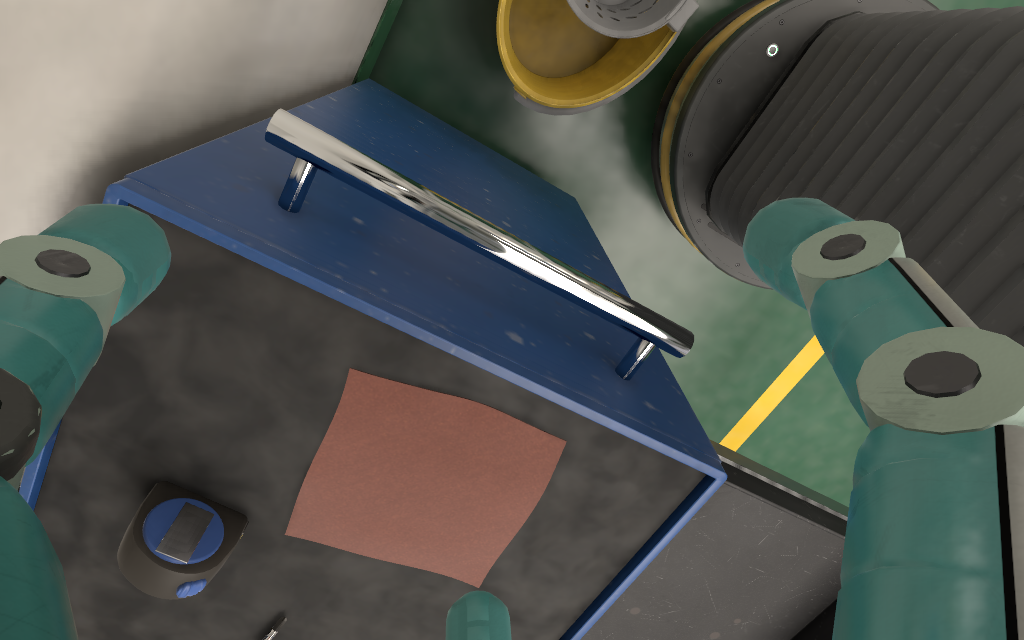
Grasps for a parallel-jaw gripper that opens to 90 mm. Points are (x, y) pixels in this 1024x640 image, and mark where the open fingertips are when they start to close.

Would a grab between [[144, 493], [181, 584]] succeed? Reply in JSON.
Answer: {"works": true}

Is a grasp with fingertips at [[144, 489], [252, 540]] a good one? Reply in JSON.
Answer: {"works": false, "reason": "misses"}

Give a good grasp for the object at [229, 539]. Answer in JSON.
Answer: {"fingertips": [[115, 521], [233, 569]]}

